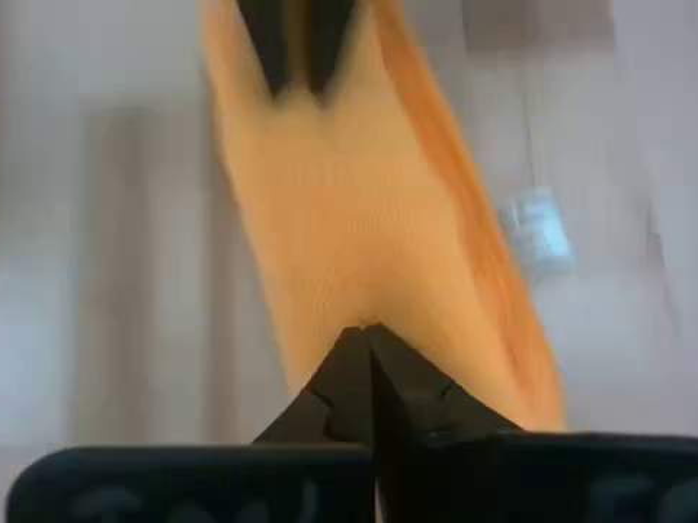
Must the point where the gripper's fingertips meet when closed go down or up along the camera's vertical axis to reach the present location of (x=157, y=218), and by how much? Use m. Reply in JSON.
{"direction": "up", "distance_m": 0.033}

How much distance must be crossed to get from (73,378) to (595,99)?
0.614 feet

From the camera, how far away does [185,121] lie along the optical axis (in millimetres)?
159

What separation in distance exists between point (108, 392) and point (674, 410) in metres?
0.162

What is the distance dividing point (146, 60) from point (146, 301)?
88mm

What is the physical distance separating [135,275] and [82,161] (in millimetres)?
47

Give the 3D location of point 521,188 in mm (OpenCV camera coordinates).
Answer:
(53, -23, 151)

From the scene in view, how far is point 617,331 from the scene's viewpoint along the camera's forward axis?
14.0 cm

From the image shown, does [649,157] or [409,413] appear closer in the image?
[409,413]

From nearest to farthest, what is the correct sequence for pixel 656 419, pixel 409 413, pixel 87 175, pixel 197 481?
1. pixel 197 481
2. pixel 409 413
3. pixel 656 419
4. pixel 87 175

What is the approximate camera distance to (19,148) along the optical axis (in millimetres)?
159

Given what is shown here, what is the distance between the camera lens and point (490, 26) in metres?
0.163

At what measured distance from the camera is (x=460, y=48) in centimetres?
16.2

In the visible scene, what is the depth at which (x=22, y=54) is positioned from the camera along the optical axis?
0.168 meters

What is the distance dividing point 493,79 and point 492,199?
41 millimetres

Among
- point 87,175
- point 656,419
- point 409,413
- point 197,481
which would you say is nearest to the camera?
point 197,481

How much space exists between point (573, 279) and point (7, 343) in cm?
17.8

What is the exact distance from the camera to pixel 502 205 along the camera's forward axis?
0.151 m

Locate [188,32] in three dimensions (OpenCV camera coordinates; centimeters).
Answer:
(-5.8, -8.3, 16.7)

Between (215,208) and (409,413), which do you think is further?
(215,208)

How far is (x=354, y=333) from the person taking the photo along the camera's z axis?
3.96 inches

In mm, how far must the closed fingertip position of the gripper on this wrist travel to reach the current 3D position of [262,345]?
44

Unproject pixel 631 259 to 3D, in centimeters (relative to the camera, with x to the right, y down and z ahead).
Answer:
(8.3, -0.1, 14.5)

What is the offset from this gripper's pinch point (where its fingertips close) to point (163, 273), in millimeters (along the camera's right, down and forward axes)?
(-62, -15, 38)

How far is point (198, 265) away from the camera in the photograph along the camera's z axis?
0.486 feet

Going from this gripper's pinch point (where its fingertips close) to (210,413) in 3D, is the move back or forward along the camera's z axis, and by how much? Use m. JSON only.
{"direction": "forward", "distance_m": 0.029}
